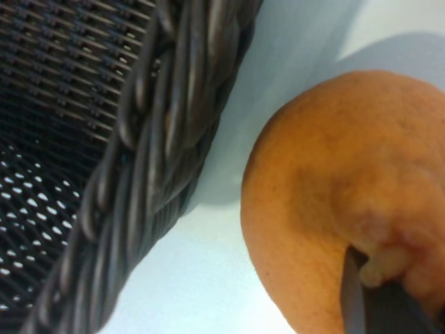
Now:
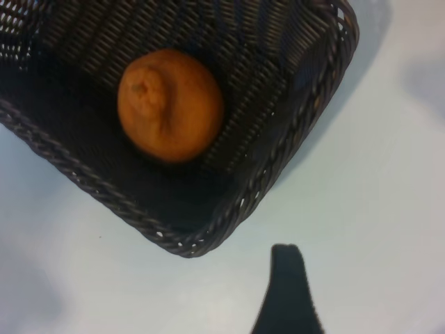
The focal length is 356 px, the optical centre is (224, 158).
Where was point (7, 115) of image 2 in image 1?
out of view
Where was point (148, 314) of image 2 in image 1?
out of view
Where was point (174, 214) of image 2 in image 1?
out of view
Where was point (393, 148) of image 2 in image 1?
out of view
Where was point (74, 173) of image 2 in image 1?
out of view
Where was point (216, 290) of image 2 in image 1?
out of view
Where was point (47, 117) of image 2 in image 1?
out of view
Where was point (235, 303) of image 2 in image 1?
out of view
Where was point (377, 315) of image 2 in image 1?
out of view
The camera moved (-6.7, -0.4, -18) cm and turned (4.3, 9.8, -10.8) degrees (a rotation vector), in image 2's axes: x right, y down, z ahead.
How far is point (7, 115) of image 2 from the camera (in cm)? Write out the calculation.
Same point in image 1: out of view, so can't triangulate
Depth by eye ≈ 28.8 cm
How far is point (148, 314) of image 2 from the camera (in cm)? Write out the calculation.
Same point in image 1: out of view, so can't triangulate
Depth by eye ≈ 37.1 cm
